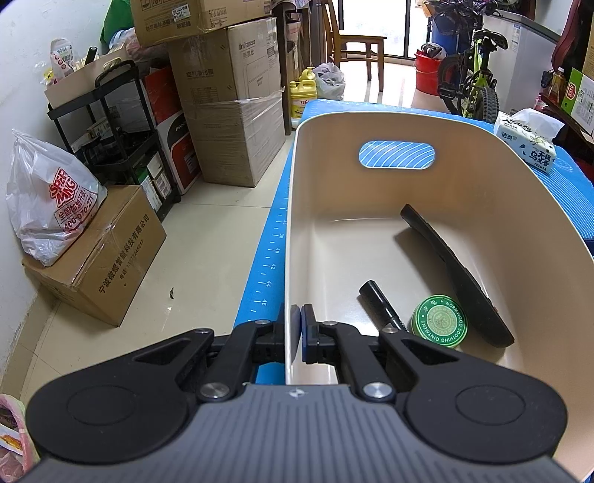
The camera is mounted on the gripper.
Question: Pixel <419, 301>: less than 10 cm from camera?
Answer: No.

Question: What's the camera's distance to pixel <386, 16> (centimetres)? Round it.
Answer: 213 cm.

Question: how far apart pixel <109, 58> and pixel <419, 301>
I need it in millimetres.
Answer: 943 mm.

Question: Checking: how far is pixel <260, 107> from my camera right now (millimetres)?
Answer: 961 mm.

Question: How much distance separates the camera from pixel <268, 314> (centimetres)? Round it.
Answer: 23 cm.

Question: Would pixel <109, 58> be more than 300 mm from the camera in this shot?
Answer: Yes.

